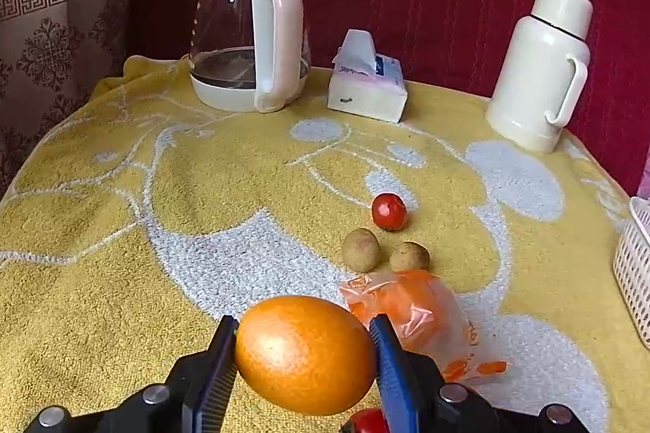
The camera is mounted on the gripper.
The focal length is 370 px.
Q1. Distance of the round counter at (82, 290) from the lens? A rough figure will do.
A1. 20 centimetres

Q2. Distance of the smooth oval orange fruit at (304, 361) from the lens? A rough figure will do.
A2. 9 centimetres

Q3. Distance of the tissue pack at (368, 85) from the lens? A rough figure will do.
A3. 40 centimetres

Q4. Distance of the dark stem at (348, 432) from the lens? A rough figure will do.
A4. 15 centimetres

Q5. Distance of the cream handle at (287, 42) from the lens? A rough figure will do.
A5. 31 centimetres

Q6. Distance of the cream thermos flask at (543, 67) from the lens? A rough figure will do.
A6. 37 centimetres

